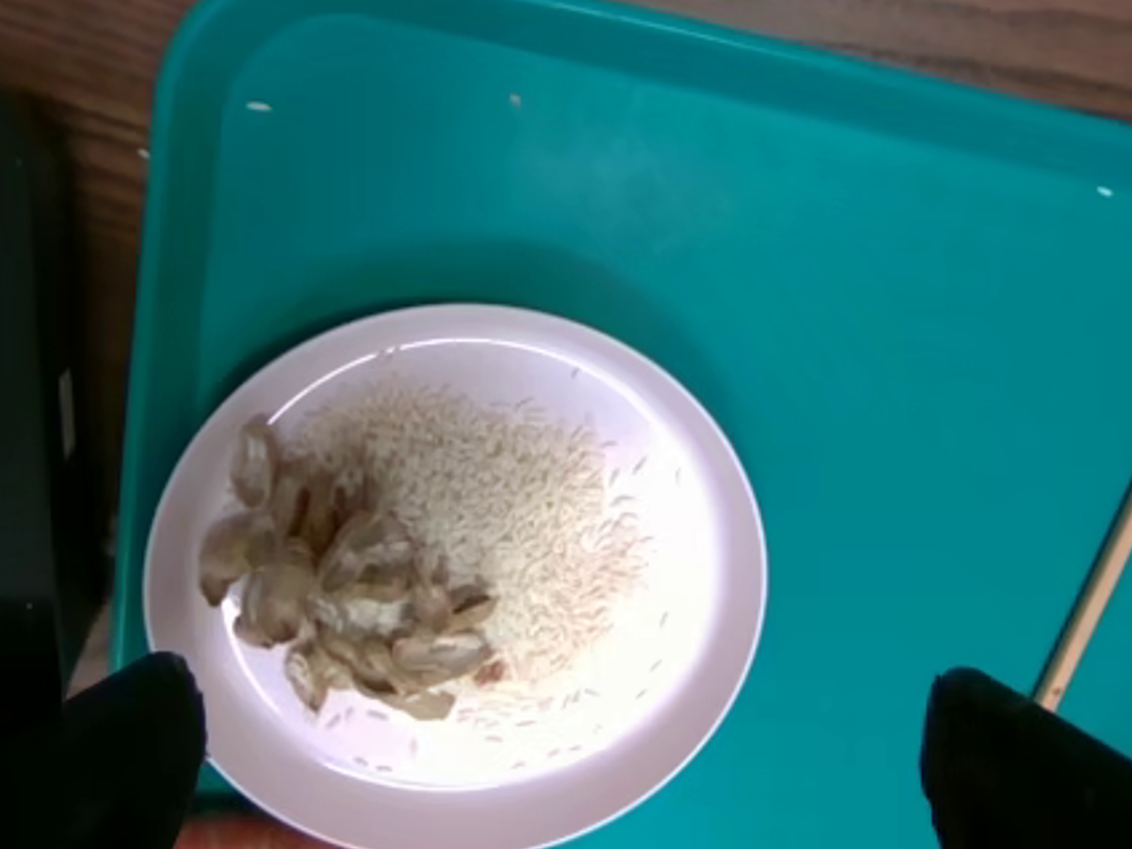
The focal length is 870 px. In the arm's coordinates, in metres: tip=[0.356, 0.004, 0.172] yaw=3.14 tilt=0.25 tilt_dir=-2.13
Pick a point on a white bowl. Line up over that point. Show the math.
White bowl: pixel (393, 810)
Where the gripper would land: (487, 373)
Gap right in the picture ~ -0.033 m
Gap up in the picture ~ -0.149 m
Picture right, in the arm's axes = (cos(yaw), sin(yaw)) = (cos(3.14), sin(3.14)) = (-1.000, 0.002)
Picture up, in the arm's axes = (-sin(yaw), cos(yaw)) = (-0.002, -1.000)
Move = gap right * picture right + gap up * picture up = -0.033 * (-1.000, 0.002) + (-0.149) * (-0.002, -1.000) = (0.033, 0.149) m
New position = tip + move = (0.356, 0.004) + (0.033, 0.149) = (0.389, 0.153) m
Distance to move = sqrt(0.033**2 + 0.149**2) = 0.153 m
Lined up to begin with (within 0.02 m)? 0.153 >= 0.02, so no
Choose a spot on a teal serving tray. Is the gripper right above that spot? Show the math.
Teal serving tray: pixel (911, 257)
Where the gripper would land: (487, 373)
Gap right in the picture ~ 0.133 m
Gap up in the picture ~ 0.032 m
Picture right, in the arm's axes = (cos(yaw), sin(yaw)) = (cos(3.14), sin(3.14)) = (-1.000, 0.002)
Picture up, in the arm's axes = (-sin(yaw), cos(yaw)) = (-0.002, -1.000)
Move = gap right * picture right + gap up * picture up = 0.133 * (-1.000, 0.002) + 0.032 * (-0.002, -1.000) = (-0.133, -0.032) m
New position = tip + move = (0.356, 0.004) + (-0.133, -0.032) = (0.223, -0.028) m
Distance to move = sqrt((-0.133)**2 + (-0.032)**2) = 0.137 m
Lined up (within 0.02 m)? 0.137 >= 0.02, so no
